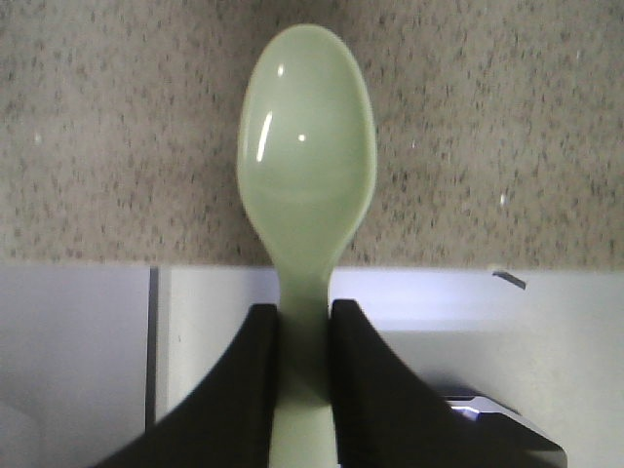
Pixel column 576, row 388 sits 106.6 cm from the camera.
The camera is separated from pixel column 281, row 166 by 13.5 cm.
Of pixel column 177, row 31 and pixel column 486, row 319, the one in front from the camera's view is pixel column 177, row 31.
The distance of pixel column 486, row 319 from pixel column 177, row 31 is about 101.1 cm.
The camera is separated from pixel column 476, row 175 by 24.5 cm.
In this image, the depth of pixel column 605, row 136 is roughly 24.4 cm.
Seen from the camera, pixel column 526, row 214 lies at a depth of 24.4 cm.
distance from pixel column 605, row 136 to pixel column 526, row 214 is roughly 5.6 cm
